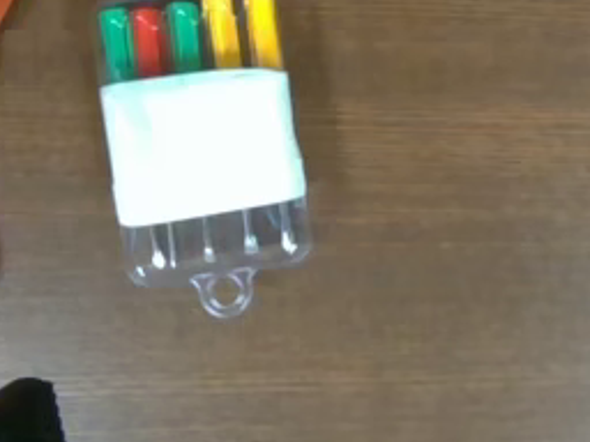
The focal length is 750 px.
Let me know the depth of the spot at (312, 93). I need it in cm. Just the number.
30.4

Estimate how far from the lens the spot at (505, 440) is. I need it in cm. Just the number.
31.3

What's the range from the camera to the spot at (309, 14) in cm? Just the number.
30.0

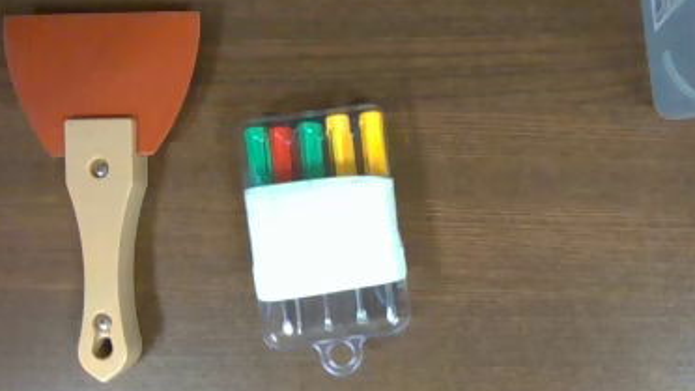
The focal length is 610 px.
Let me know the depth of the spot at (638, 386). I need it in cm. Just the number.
28.5

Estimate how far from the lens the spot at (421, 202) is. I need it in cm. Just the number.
30.8

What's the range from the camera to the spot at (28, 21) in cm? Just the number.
33.1

